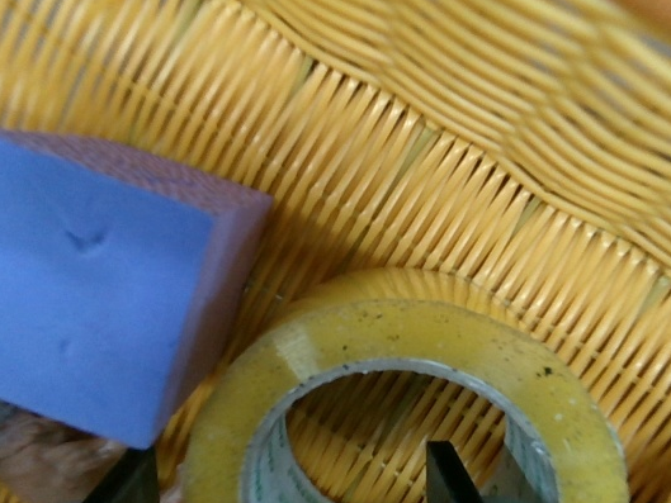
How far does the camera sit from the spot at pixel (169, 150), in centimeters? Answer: ~16.1 cm.
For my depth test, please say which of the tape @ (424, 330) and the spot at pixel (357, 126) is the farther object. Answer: The spot at pixel (357, 126).
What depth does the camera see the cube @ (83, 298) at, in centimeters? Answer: ~10.9 cm.
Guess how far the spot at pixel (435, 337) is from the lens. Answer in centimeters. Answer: ~11.2 cm.
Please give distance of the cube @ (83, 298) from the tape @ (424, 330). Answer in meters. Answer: ~0.078 m.
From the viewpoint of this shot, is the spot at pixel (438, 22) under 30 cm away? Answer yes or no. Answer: Yes.
